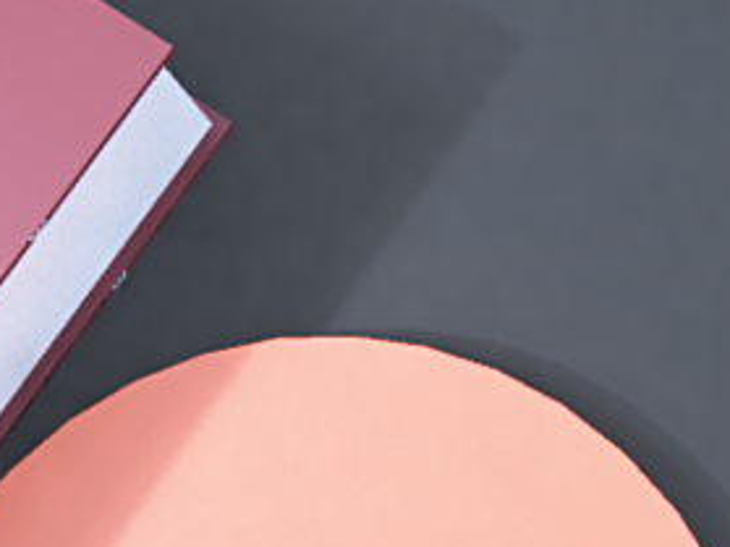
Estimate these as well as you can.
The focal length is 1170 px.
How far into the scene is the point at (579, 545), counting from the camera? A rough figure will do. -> about 0.12m
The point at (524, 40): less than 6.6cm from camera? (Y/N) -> N
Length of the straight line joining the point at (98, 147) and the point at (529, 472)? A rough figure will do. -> about 0.06m
